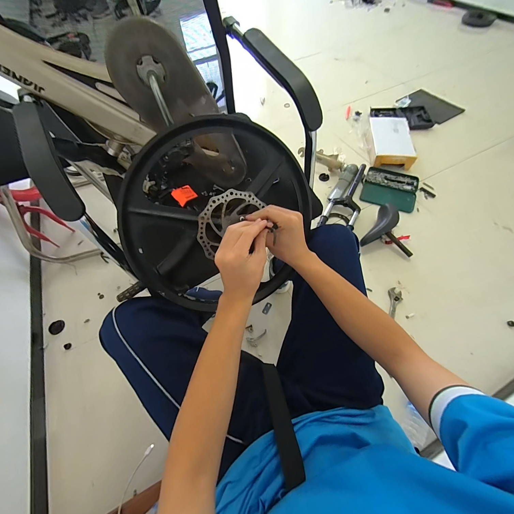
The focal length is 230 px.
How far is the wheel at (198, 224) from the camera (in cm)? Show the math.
Edges: (132, 271), (284, 143)
Real span: about 41.5 cm
Apparent span = sqrt((284 - 132)^2 + (271 - 143)^2) = 199 px
Distance from the camera = focal length * real span / apparent span = 230 * 41.5 / 199 = 48.0 cm
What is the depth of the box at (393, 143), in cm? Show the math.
Edges: (393, 117), (393, 165)
Real span: about 27.9 cm
Apparent span = 165 - 117 = 48 px
Distance from the camera = focal length * real span / apparent span = 230 * 27.9 / 48 = 133.7 cm
